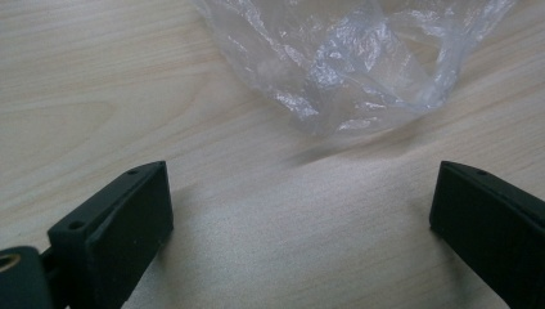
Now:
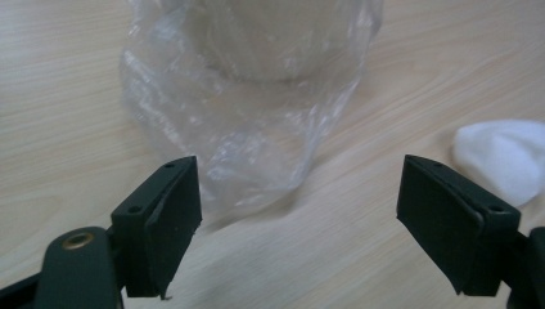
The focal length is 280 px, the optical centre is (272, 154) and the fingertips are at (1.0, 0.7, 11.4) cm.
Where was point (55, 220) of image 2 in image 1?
[106, 130]
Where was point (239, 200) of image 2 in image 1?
[346, 121]
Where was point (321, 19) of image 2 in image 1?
out of view
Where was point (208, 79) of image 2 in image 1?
out of view
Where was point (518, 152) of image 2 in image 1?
out of view
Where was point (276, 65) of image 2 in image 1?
out of view
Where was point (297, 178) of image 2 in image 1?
[436, 96]
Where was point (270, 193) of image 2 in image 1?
[390, 117]
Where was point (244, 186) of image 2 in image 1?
[359, 99]
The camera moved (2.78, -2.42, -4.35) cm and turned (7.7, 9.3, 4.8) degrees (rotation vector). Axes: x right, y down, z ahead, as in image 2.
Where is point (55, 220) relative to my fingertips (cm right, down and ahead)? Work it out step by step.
In image 1: (106, 130)
Lens distortion: small
Without the rotation = (106, 130) rotated by (-7.7, -9.3, -4.8) degrees = (37, 185)
Parallax in y = 185 - 220 = -35 px
Pixels from centre = 185 - 154 = 31 px
Depth = (focal length * move down - pixels from centre * move ahead) / parallax = (280 * (-2.42) - 31 * (-4.35)) / (-35) = (-677.6 - (-134.85)) / (-35) = -542.75 / (-35) = 15.5 cm
Right of the camera ≈ -12.2 cm
Down from the camera ≈ 3.7 cm
From the fingertips = (right, down, depth) - fingertips = (-12.2, 3.7, 15.5) - (1.0, 0.7, 11.4) = (-13.2, 3.0, 4.1) cm
If I closed now, would that point be between the fingertips? no
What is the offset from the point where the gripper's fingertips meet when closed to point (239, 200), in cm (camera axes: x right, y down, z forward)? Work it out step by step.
In image 1: (346, 121)
Lens distortion: small
Without the rotation = (346, 121) rotated by (-7.7, -9.3, -4.8) degrees = (297, 155)
Parallax in x = 297 - 239 = 58 px
Pixels from centre = 297 - 272 = 25 px
Depth = (focal length * move right - pixels from centre * move ahead) / parallax = (280 * 2.78 - 25 * (-4.35)) / 58 = (778.4 - (-108.75)) / 58 = 887.15 / 58 = 15.3 cm
Right of the camera = (x - centre x) * depth / focal length = (239 - 272) * 15.3 / 280 = -1.8 cm
Down from the camera = (y - centre y) * depth / focal length = (200 - 154) * 15.3 / 280 = 2.5 cm
From the fingertips = (right, down, depth) - fingertips = (-1.8, 2.5, 15.3) - (1.0, 0.7, 11.4) = (-2.8, 1.8, 3.9) cm
If I closed now, would that point be between the fingertips? no
